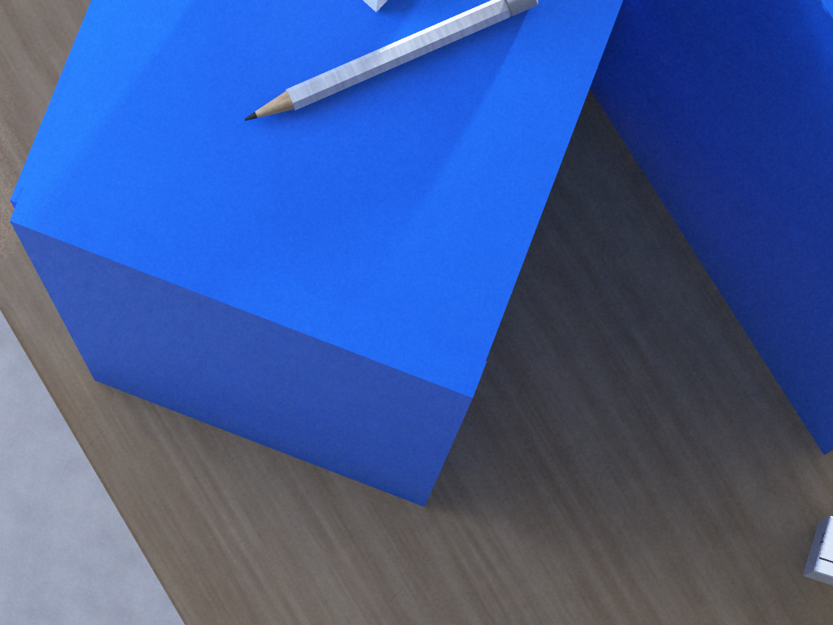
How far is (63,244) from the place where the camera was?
1485mm

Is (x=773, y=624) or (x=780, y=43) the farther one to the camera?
(x=773, y=624)

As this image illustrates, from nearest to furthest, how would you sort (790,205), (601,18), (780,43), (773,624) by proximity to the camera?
(601,18), (780,43), (790,205), (773,624)

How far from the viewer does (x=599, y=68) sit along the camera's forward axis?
2.039 m

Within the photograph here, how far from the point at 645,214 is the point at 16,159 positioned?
1.324 ft

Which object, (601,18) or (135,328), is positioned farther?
(135,328)

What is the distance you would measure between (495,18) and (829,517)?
641 millimetres

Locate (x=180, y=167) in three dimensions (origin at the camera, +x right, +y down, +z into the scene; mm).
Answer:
(-107, -66, 1481)

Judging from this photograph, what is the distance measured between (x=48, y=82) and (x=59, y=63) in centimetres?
1.4

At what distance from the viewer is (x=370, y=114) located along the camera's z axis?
1488mm

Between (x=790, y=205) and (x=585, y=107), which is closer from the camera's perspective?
(x=790, y=205)

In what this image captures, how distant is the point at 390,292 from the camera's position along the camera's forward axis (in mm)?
1477

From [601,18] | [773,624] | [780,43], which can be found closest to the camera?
[601,18]

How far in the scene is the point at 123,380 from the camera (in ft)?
6.559

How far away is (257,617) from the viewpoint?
2.053m

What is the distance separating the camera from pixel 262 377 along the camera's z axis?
1.702 metres

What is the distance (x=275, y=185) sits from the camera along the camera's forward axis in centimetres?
148.2

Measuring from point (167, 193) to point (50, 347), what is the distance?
23.99 inches

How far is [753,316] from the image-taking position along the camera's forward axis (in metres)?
2.034

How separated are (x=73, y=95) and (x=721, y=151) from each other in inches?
19.61

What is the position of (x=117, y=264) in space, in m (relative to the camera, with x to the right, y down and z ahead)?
(-0.136, -0.022, 1.483)

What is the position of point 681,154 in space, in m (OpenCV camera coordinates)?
(0.159, -0.095, 1.962)

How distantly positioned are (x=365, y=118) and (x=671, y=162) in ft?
1.783
